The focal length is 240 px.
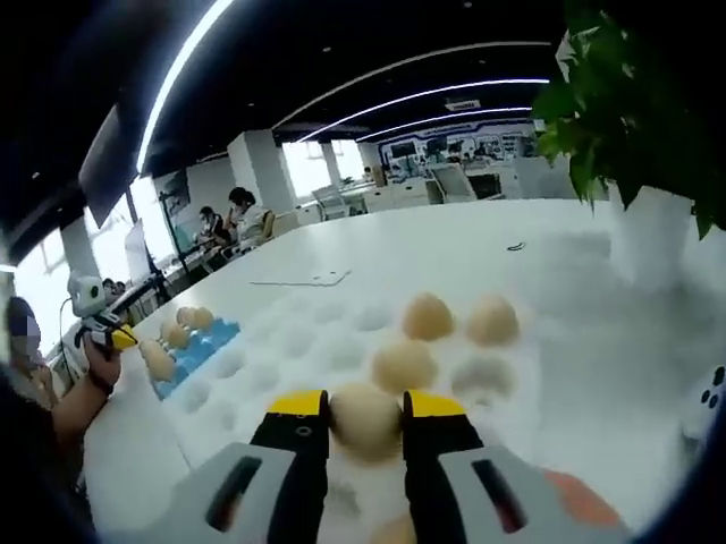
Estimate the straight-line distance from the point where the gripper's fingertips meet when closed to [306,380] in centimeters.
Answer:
7.0

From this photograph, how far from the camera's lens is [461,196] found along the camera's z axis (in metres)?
1.826

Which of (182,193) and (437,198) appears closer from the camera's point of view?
(182,193)

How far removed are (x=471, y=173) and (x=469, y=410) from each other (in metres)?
2.529

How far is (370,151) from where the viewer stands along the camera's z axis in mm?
5635

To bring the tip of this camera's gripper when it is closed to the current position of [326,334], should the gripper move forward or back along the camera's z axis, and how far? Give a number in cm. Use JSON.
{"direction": "forward", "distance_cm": 8.8}

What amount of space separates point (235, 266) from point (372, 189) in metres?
2.218

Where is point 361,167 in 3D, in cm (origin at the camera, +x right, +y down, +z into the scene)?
(-13.9, -294.9, 564.2)

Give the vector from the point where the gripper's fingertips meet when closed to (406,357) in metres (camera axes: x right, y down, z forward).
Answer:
(0.014, -0.008, 0.017)

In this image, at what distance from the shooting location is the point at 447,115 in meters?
4.711

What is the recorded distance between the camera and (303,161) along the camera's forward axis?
16.539 ft

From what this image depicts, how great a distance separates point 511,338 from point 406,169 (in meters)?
5.921

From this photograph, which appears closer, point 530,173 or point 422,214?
point 422,214

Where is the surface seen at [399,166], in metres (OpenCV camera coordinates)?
(0.810, -2.841, 5.333)

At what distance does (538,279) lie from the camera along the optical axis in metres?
0.244

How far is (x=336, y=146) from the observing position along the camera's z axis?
5.245m

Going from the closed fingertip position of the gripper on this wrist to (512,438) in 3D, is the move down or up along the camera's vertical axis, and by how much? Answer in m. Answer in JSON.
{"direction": "down", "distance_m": 0.024}

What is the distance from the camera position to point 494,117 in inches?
169.08

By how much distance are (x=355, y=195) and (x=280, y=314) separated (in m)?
2.882

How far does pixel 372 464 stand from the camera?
97 mm

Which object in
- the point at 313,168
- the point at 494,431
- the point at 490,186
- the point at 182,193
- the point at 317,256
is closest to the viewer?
the point at 494,431

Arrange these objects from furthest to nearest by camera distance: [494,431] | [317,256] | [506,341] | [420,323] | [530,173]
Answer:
[530,173], [317,256], [420,323], [506,341], [494,431]

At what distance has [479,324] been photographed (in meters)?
0.154

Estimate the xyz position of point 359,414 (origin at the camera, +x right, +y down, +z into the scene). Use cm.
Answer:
(-0.3, 5.7, 9.2)

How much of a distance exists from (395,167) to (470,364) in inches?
238.85

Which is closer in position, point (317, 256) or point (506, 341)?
point (506, 341)

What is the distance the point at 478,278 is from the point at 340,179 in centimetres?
580.1
